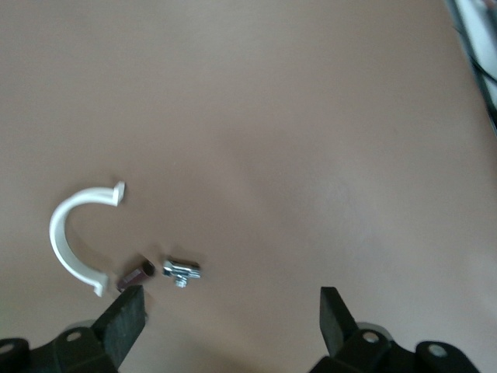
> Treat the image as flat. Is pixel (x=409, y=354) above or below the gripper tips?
below
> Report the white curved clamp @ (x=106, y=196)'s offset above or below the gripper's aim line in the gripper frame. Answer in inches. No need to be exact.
1 inch up
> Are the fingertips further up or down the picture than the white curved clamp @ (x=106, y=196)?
down
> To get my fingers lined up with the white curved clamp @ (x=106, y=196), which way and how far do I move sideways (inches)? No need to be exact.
8 inches to the left
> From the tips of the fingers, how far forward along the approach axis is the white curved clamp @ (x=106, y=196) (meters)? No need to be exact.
around 0.28 meters
